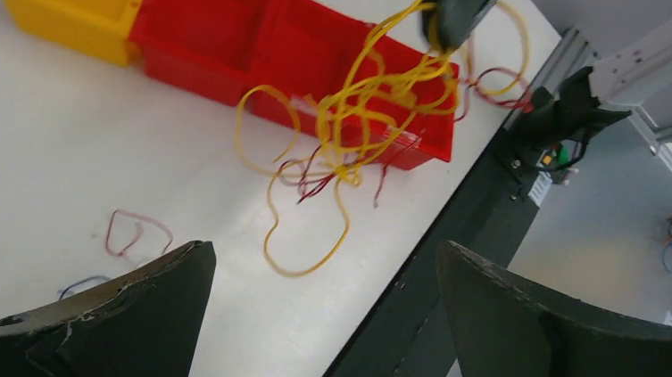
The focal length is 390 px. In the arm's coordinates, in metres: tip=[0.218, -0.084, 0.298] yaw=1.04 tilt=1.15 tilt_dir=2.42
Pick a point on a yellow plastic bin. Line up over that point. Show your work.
Yellow plastic bin: pixel (78, 15)
Where the gripper would land: (225, 277)
Gap right in the image ≈ -0.151 m
Gap up in the image ≈ 0.221 m
Image right, in the arm's axes = (cos(yaw), sin(yaw)) = (cos(1.04), sin(1.04)) = (0.506, 0.862)
Image up, in the arm's axes = (-sin(yaw), cos(yaw)) = (-0.862, 0.506)
Move = gap right * image right + gap up * image up = -0.151 * (0.506, 0.862) + 0.221 * (-0.862, 0.506) = (-0.267, -0.018) m
New position = tip + move = (0.218, -0.084) + (-0.267, -0.018) = (-0.049, -0.102) m
Distance to move = sqrt((-0.267)^2 + (-0.018)^2) = 0.268 m
Lined up before moving (within 0.02 m)? 0.268 >= 0.02, so no
